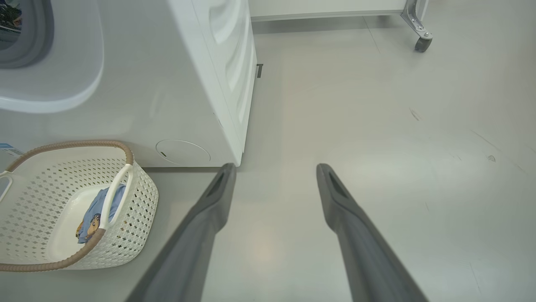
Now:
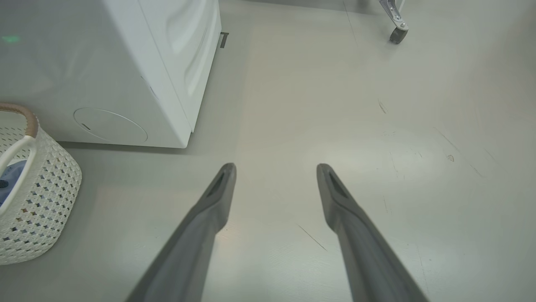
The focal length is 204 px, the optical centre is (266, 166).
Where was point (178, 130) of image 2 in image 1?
[234, 151]
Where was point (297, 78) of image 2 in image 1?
[329, 96]
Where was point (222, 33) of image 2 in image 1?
[257, 65]
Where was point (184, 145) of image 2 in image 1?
[238, 163]
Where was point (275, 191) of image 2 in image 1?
[319, 199]
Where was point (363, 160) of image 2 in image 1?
[401, 166]
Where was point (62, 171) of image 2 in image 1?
[147, 190]
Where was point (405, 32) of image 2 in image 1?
[429, 40]
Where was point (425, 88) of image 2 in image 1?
[457, 91]
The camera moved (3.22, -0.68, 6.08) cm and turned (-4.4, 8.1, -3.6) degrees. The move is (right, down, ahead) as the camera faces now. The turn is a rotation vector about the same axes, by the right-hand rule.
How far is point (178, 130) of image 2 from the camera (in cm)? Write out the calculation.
In image 1: (234, 151)
Lens distortion: small
Without the rotation = (234, 151) rotated by (4.4, -8.1, 3.6) degrees = (205, 131)
Disparity in x = 205 - 178 = 27 px
Pixels from centre = 205 - 266 = -61 px
Depth = (focal length * move right - pixels from centre * move ahead) / disparity = (204 * 3.22 - (-61) * 6.08) / 27 = (656.88 - (-370.88)) / 27 = 1027.76 / 27 = 38.1 cm
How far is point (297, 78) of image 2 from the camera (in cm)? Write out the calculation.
In image 1: (329, 96)
Lens distortion: small
Without the rotation = (329, 96) rotated by (4.4, -8.1, 3.6) degrees = (305, 84)
Disparity in x = 305 - 297 = 8 px, too small to triangulate
Depth by eye ~ 59.6 cm
